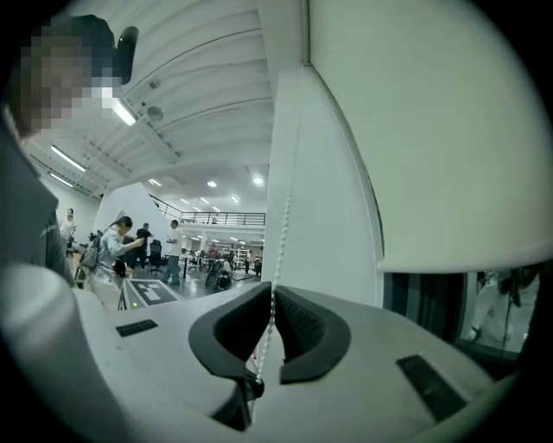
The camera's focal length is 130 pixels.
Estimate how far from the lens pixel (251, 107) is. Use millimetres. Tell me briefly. Pixel (251, 107) appears at a camera distance of 1146 mm.
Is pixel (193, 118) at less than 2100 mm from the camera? Yes.
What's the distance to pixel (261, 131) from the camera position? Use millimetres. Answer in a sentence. As far as I can tell, pixel (261, 131) is 1451 mm from the camera.
